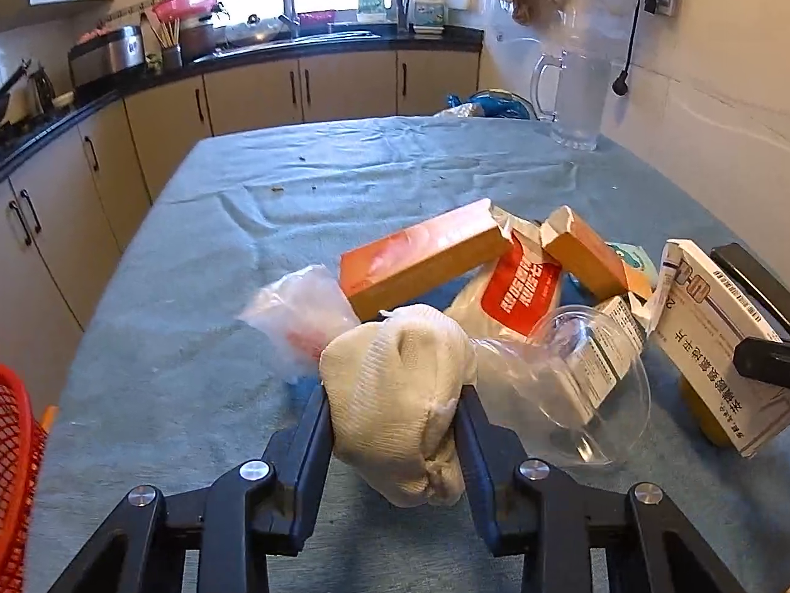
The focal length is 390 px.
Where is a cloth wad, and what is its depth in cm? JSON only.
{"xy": [395, 375], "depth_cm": 9.8}
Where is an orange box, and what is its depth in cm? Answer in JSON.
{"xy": [399, 267], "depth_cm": 21.6}
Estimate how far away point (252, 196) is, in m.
0.365
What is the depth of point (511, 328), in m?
0.209
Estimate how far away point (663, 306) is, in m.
0.166
